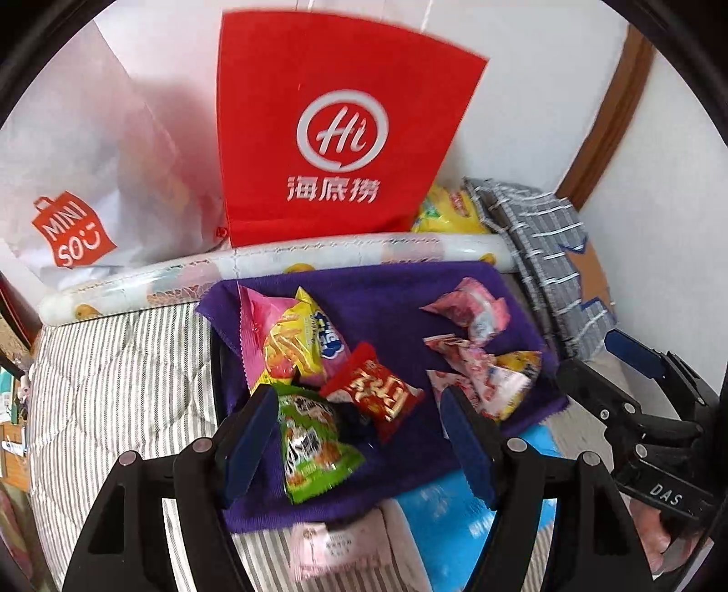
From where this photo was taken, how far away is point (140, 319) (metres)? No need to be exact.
about 0.23 m
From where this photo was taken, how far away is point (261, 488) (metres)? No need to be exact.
about 0.16 m
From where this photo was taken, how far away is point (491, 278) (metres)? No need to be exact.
about 0.33 m
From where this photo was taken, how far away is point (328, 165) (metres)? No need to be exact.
about 0.24 m
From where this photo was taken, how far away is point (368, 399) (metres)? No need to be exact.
about 0.19 m
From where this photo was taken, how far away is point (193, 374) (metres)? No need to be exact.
about 0.22 m
